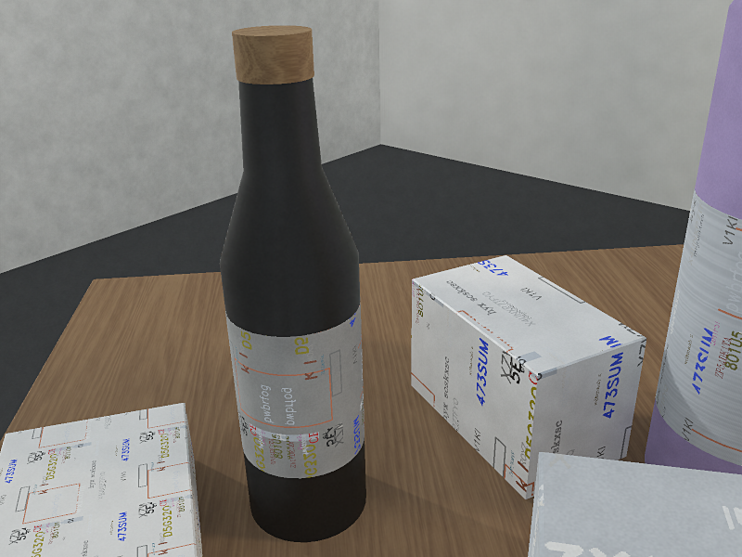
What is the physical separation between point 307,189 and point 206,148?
2.711 meters

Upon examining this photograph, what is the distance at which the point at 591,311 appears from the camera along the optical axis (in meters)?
0.385

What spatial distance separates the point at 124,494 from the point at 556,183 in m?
2.949

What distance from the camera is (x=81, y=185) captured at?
251.1 cm

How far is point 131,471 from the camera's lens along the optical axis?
1.098 feet

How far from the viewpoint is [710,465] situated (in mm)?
338

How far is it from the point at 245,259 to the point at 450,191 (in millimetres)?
2776

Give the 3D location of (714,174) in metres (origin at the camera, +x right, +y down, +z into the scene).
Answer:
(0.145, -0.044, 0.301)

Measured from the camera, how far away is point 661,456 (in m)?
0.365

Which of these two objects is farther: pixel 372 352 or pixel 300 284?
pixel 372 352

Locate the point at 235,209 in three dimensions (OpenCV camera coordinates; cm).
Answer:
(-5.6, -2.8, 29.3)

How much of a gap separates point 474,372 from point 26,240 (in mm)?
2379

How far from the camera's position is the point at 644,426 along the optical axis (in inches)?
16.45

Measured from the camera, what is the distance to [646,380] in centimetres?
46.0

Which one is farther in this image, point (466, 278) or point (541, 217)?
point (541, 217)

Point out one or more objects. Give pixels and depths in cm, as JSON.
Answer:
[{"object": "box", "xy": [523, 367], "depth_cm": 34.1}]

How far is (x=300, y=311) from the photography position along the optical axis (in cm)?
28.9

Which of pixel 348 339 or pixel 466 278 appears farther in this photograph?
pixel 466 278
